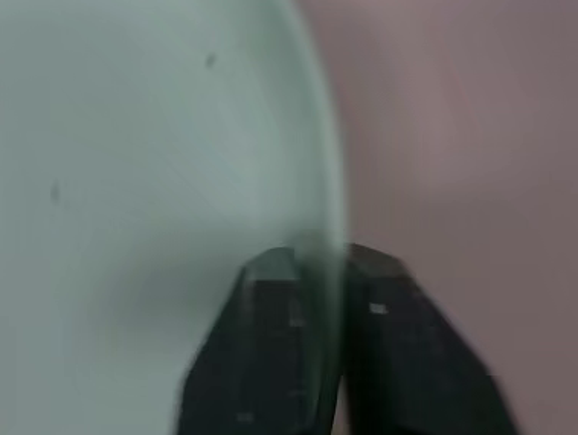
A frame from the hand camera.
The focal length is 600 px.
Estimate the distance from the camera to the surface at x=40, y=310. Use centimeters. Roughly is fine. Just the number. 11
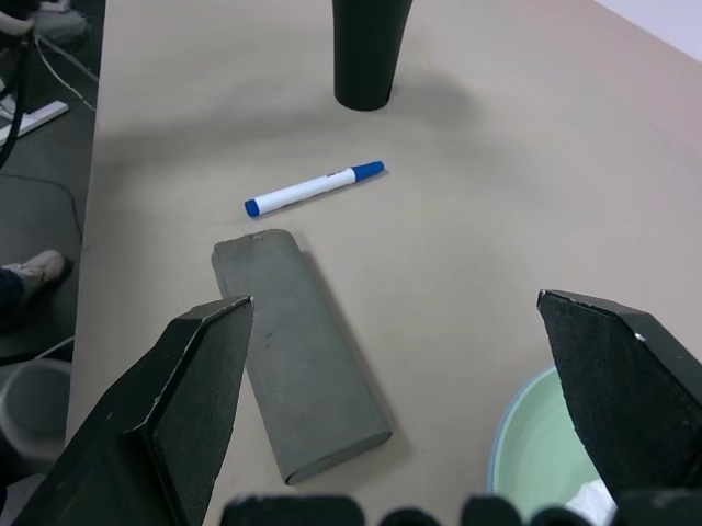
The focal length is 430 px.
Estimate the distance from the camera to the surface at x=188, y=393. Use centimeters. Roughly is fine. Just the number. 7
